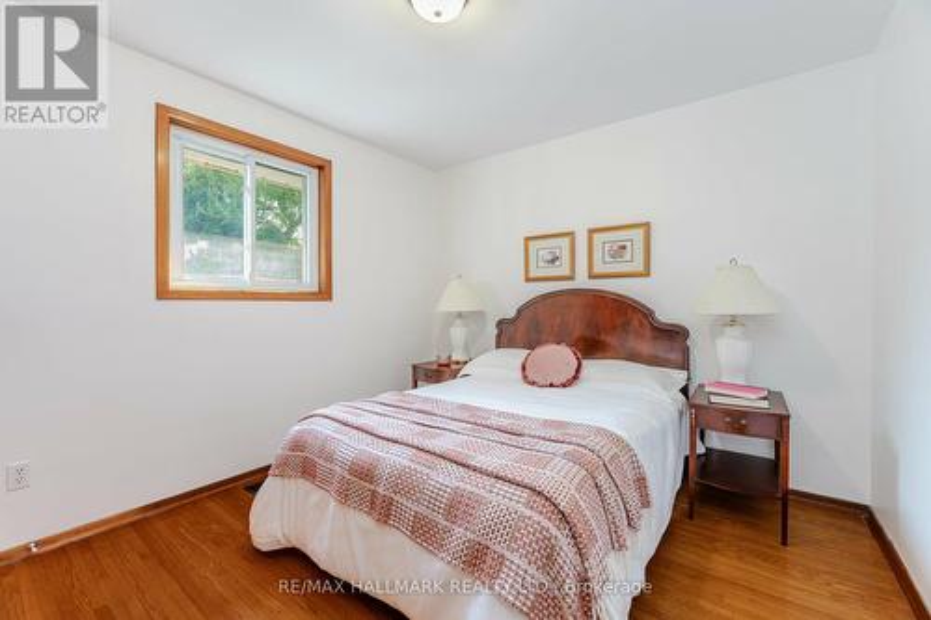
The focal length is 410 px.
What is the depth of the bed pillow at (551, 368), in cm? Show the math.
Edge pixels: (521, 365), (582, 365)
True span ≈ 36.1 cm
Apparent span = 582 − 521 = 61 px
Depth = focal length × true span / apparent span = 410 × 36.1 / 61 = 242.6 cm
